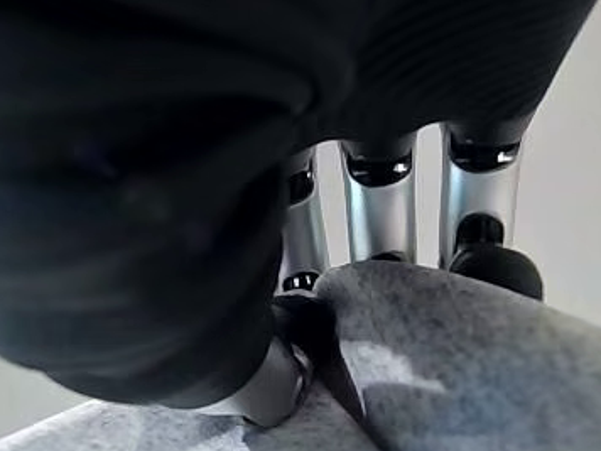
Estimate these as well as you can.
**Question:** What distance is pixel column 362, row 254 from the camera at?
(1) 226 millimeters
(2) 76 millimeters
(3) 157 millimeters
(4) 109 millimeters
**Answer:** 3

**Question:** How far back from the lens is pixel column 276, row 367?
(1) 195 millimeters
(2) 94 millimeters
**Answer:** 2

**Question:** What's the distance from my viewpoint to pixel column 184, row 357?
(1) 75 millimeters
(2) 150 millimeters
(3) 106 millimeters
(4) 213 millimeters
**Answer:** 1

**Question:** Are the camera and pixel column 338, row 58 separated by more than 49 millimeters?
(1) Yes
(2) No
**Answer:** 1

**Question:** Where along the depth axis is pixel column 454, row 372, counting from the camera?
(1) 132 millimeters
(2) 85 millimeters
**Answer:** 2

